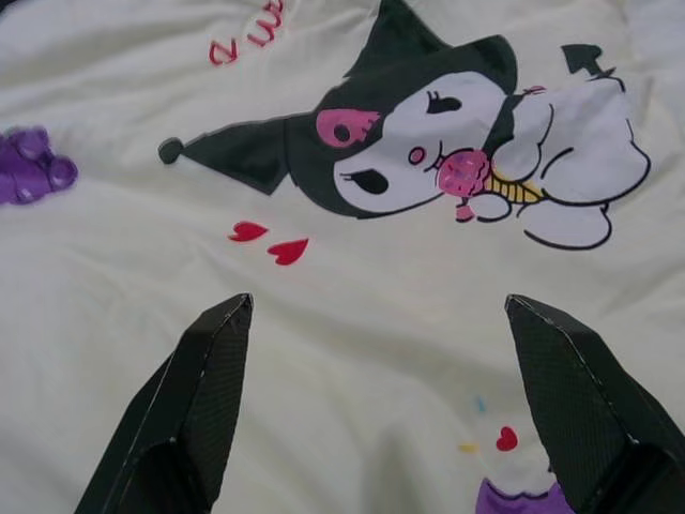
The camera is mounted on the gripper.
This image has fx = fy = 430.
Give me the range from the camera to the spot at (620,104). In mm, please. No need to be exact.
Answer:
Roughly 227 millimetres.
Give me the range from the camera to the spot at (407,248). In mm, please. No need to be exact.
Answer:
Roughly 223 millimetres.
Give me the range from the camera to the spot at (224,307). In mm, please. No need to be exact.
Answer:
Roughly 99 millimetres.
Give me the range from the camera to the spot at (633,41). In mm, please. No need to be exact.
Answer:
Roughly 259 millimetres.
Give me the range from the camera to the spot at (273,298). In mm, please. No need to be exact.
Answer:
Roughly 222 millimetres.
